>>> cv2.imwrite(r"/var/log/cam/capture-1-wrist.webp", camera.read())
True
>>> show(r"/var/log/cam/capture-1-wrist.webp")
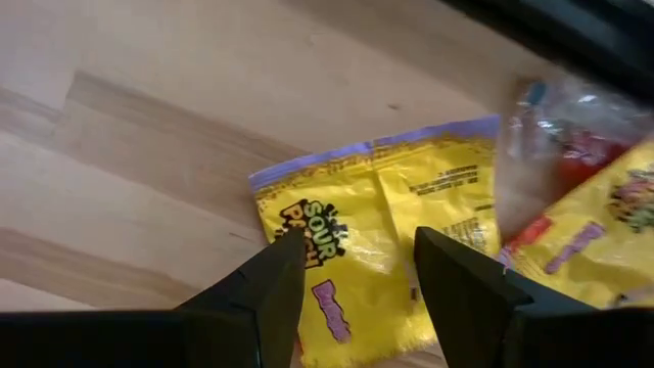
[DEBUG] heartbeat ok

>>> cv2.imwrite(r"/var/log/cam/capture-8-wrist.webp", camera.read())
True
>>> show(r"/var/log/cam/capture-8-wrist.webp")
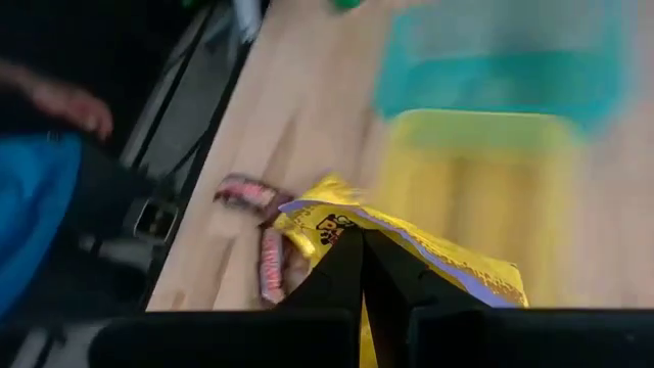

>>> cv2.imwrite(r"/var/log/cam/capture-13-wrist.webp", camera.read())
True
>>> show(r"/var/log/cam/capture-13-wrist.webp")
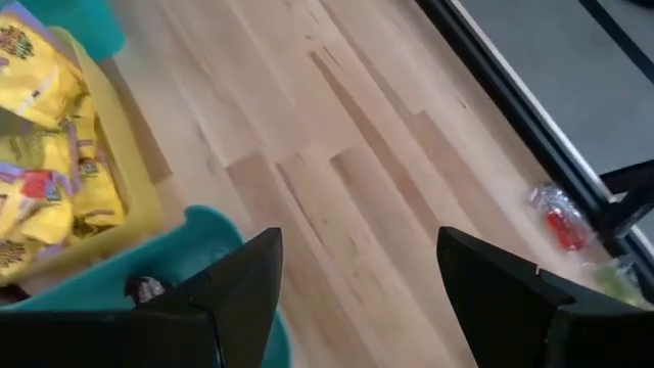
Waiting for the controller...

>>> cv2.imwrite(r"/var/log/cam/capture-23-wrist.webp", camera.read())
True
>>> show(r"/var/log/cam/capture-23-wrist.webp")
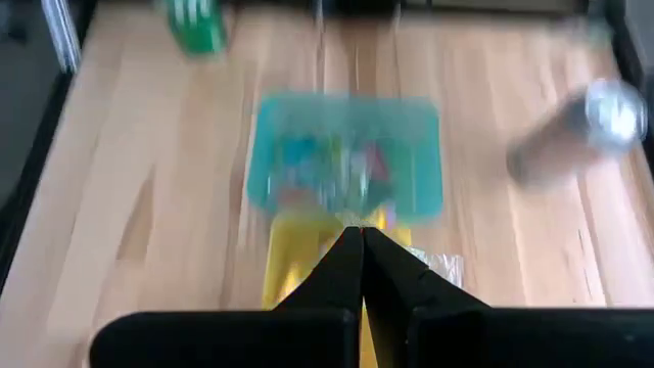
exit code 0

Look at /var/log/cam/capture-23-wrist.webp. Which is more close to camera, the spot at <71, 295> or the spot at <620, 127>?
The spot at <620, 127>
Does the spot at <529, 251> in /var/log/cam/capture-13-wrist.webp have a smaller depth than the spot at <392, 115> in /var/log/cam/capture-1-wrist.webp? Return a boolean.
False
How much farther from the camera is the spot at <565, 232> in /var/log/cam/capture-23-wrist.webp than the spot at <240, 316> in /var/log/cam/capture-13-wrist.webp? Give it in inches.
12.1 inches
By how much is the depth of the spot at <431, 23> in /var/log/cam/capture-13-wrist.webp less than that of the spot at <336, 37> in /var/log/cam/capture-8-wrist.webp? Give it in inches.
3.3 inches
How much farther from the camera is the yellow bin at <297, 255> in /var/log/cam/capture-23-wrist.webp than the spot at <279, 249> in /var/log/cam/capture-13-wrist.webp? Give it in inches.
9.0 inches
